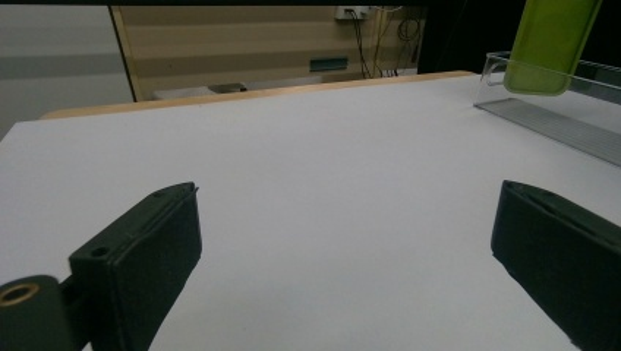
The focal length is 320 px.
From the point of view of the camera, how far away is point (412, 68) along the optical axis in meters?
1.827

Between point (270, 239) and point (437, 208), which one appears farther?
point (437, 208)

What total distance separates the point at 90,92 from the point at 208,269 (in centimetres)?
135.9

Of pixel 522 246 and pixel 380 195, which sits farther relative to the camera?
pixel 380 195

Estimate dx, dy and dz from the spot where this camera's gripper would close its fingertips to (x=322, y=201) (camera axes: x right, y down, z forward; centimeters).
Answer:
(0.0, 1.3, 14.2)

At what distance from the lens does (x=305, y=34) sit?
1.483m

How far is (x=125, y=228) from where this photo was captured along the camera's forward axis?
6.6 cm

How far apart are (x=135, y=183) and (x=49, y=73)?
1245 millimetres

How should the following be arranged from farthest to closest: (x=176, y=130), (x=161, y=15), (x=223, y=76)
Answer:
1. (x=223, y=76)
2. (x=161, y=15)
3. (x=176, y=130)

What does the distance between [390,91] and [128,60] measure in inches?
46.16

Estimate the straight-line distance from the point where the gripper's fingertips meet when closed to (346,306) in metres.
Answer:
0.090

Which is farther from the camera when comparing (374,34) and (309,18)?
(374,34)

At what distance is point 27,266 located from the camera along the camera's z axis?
189 mm

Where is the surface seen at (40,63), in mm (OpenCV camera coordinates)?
(-959, -398, 1117)

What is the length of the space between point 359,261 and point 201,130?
9.55 inches

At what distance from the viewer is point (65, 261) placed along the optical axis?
194 millimetres

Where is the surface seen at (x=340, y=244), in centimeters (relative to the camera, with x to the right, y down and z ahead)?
(2.0, 4.7, 21.4)

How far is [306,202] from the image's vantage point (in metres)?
0.253

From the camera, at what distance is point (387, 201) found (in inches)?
10.19

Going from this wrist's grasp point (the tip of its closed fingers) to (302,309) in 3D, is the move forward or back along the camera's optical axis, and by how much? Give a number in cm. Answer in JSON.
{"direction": "forward", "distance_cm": 5.9}

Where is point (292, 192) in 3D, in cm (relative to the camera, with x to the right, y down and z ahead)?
(-1.6, 1.4, 26.5)

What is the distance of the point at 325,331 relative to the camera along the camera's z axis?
0.162m

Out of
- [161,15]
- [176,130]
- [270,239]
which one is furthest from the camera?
[161,15]

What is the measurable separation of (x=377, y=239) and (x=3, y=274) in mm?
228

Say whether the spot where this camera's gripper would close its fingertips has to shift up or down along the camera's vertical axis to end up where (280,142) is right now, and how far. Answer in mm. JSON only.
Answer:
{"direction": "up", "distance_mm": 43}

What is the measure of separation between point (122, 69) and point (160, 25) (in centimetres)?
22.8

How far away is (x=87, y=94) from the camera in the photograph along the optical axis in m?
1.226
